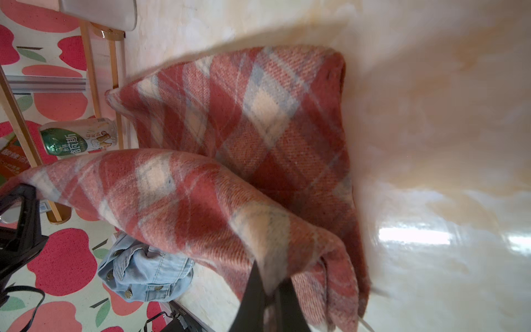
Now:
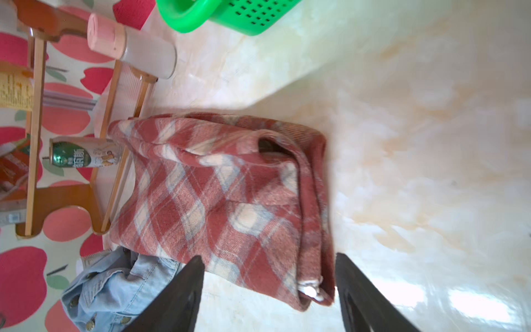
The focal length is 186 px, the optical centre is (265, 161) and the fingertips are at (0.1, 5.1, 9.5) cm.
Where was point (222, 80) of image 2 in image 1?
[188, 10]
